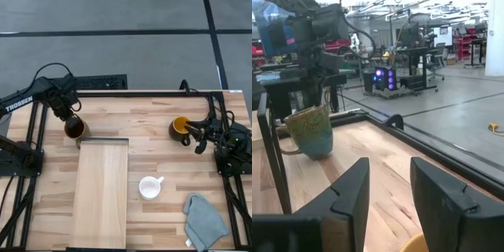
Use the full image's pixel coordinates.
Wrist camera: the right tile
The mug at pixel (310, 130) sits 40.5 centimeters from the gripper's fingertips.
